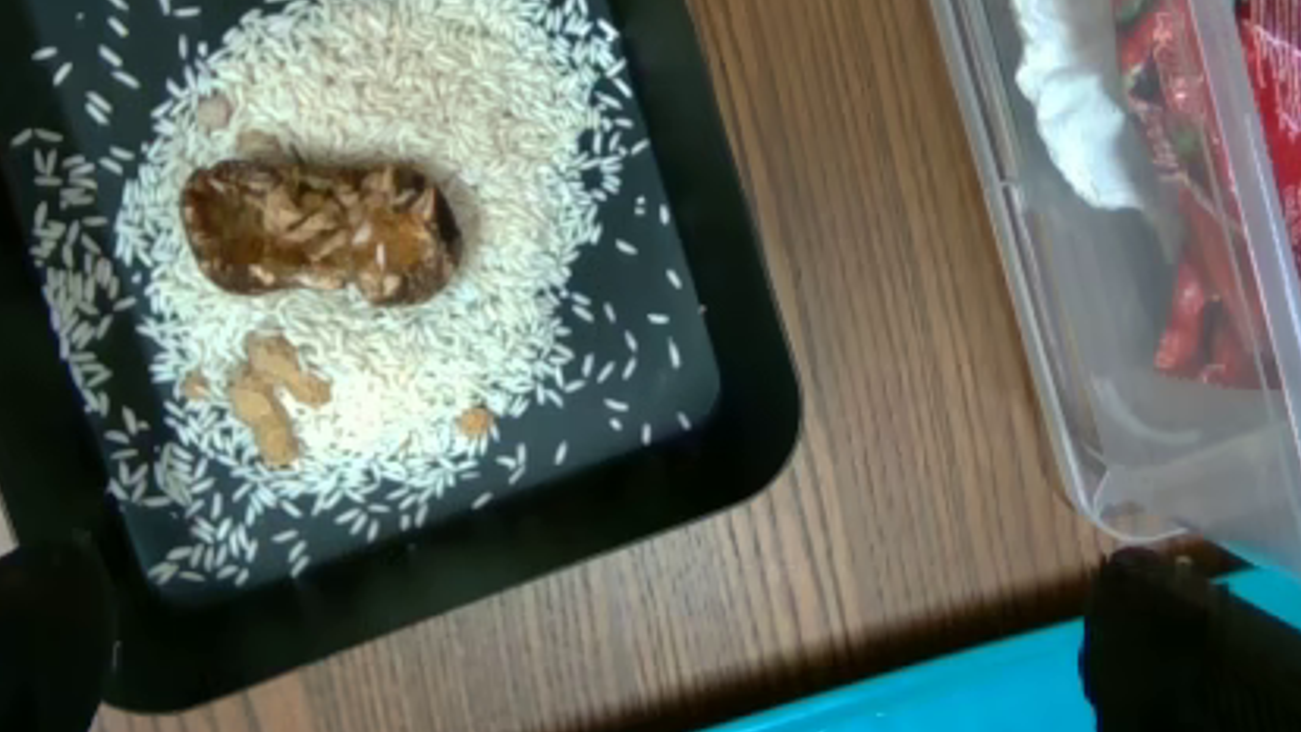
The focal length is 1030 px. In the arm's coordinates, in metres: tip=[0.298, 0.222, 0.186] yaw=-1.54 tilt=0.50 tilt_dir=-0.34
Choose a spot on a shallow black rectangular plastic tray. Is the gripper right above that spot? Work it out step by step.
Shallow black rectangular plastic tray: at (212, 639)
Spot straight below the gripper: (461, 355)
Offset right in the image ≈ -0.064 m
Offset up in the image ≈ -0.073 m
Image right, in the arm's axes = (cos(yaw), sin(yaw)) = (cos(-1.54), sin(-1.54)) = (0.031, -1.000)
Image up, in the arm's axes = (-sin(yaw), cos(yaw)) = (1.000, 0.031)
Move = offset right · image right + offset up · image up = -0.064 · (0.031, -1.000) + (-0.073) · (1.000, 0.031) = (-0.075, 0.062) m
Target = tip + move = (0.298, 0.222) + (-0.075, 0.062) = (0.223, 0.284) m
Distance to move = √((-0.075)² + 0.062²) = 0.097 m
Lined up (within 0.02 m)? 0.097 ≥ 0.02, so no
